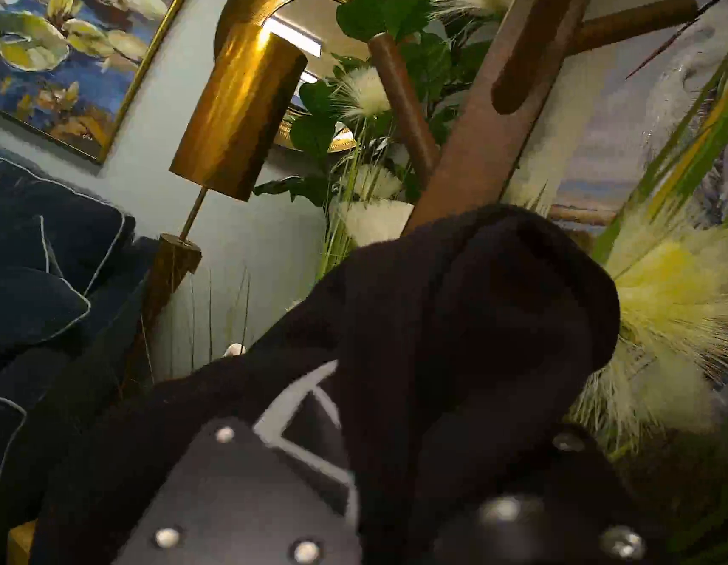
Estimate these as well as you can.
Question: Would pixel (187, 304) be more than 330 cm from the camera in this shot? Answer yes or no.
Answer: no

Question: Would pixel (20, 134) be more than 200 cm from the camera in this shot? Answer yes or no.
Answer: no

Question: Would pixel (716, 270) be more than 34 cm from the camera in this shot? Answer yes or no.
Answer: no

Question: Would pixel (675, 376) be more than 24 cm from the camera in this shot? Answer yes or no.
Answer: yes

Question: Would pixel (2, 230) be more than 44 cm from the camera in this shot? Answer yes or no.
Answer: yes

